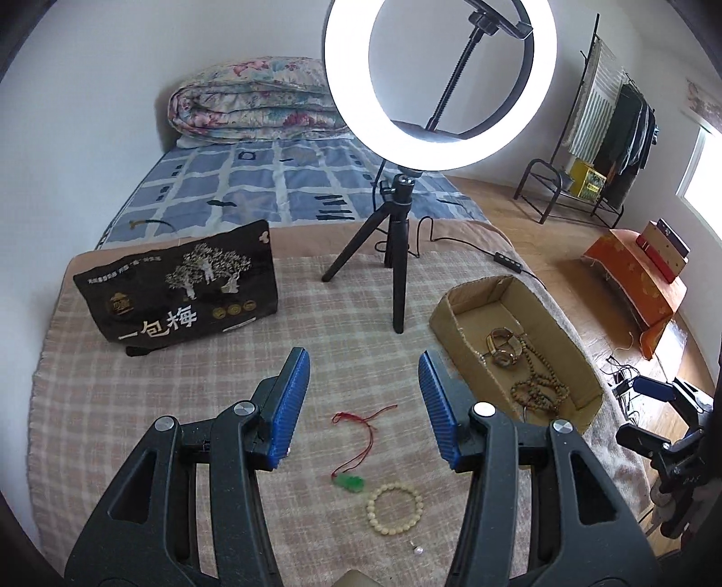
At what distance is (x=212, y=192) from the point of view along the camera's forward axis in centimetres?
57.7

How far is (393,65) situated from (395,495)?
5.626ft

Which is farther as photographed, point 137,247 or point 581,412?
point 137,247

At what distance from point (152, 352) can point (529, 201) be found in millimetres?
2141

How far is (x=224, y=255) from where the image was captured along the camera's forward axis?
26.1cm

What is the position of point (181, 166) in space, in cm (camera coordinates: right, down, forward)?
(-57.0, -37.4, 68.5)

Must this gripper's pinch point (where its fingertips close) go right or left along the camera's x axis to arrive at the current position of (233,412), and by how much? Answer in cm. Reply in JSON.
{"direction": "left", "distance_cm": 3.9}

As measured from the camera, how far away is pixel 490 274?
1.642ft

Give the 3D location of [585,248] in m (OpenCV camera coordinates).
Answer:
(1.621, -0.268, 1.524)

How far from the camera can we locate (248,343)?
1.052 feet

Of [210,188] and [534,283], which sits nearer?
[534,283]

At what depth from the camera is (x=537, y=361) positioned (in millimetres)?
361

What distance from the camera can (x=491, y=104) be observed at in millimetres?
1424

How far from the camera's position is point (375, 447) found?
0.849 ft

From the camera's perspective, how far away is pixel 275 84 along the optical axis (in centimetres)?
72.1

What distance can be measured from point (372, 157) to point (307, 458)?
888 millimetres

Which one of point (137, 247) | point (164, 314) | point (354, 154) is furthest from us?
point (354, 154)

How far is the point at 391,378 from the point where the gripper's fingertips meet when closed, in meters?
0.21

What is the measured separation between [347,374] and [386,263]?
21.3 centimetres

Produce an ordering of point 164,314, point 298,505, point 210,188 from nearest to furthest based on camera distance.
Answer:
point 298,505, point 164,314, point 210,188

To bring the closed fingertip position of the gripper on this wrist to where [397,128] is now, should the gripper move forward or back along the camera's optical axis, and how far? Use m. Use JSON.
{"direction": "forward", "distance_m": 0.083}

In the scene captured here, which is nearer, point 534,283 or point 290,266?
point 290,266

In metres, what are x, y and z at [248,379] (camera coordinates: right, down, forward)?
(-0.129, 0.109, 0.288)

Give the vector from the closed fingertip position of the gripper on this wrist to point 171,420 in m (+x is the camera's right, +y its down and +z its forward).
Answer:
(-0.059, 0.008, -0.066)

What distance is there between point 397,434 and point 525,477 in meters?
0.18

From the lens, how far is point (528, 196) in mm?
1870

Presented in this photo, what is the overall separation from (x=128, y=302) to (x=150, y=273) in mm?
48
